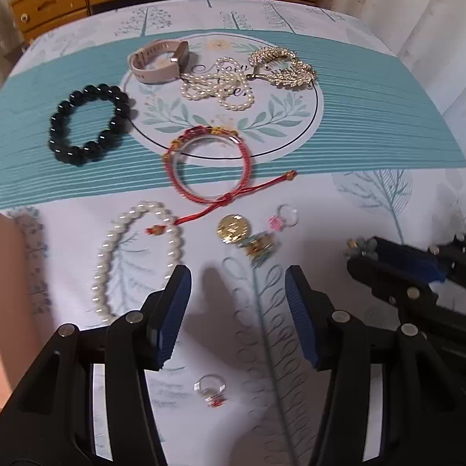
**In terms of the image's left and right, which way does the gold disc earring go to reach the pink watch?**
left

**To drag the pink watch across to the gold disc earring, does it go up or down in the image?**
down

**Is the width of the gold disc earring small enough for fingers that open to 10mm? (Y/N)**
N

